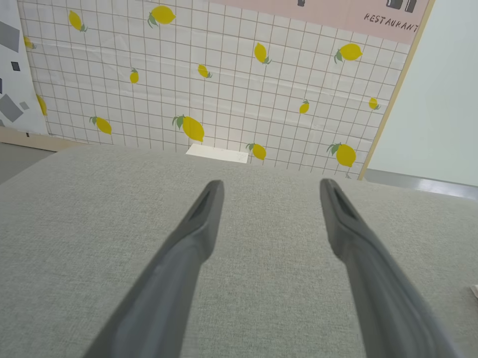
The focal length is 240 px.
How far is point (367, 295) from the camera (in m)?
0.063
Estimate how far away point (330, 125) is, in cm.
87.8
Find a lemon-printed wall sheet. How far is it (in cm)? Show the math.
Pixel: (166, 75)
Opposite edges: (29, 55), (388, 104)
Apparent size = √((388 − 29)² + (104 − 55)²) = 362 px
Actual size ≈ 124.0 cm
Depth = focal length × actual size ÷ apparent size = 240 × 124.0 ÷ 362 = 82.2 cm
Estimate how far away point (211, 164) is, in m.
0.400
